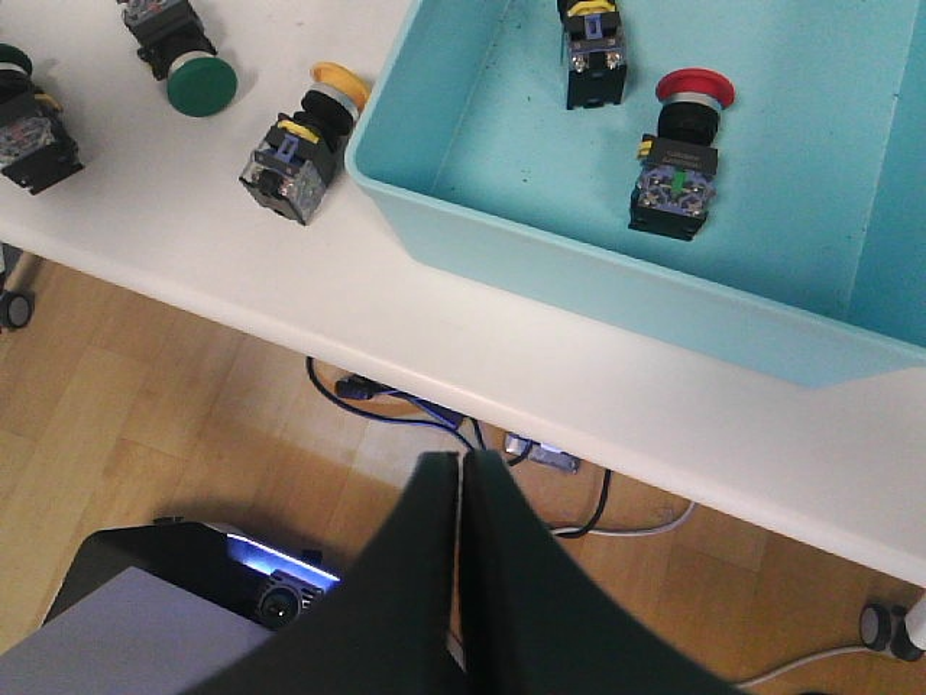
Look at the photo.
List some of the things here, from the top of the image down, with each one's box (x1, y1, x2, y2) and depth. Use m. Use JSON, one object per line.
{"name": "light blue plastic bin", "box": [347, 0, 926, 387], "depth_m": 0.361}
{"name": "black electronic device", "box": [557, 0, 628, 110], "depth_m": 0.360}
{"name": "black electronic device", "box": [117, 0, 237, 117], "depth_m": 0.394}
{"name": "black electronic device", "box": [0, 45, 82, 194], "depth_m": 0.377}
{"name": "green push button switch", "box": [166, 56, 237, 117], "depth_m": 0.390}
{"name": "black electronic device", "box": [239, 62, 369, 224], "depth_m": 0.356}
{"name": "black electronic device", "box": [629, 68, 735, 240], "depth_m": 0.342}
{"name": "caster wheel", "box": [859, 604, 894, 652], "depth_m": 0.993}

